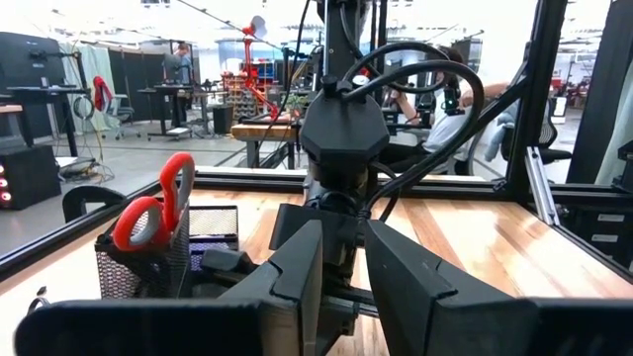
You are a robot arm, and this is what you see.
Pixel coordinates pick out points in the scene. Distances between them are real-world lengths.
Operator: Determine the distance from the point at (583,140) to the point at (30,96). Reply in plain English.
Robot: Straight-line distance, the point at (583,140) to the point at (30,96): 516.9 cm.
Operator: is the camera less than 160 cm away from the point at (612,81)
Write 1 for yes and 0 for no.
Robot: 0
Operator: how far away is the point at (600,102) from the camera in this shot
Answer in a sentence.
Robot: The distance from the camera to the point at (600,102) is 245.1 cm.
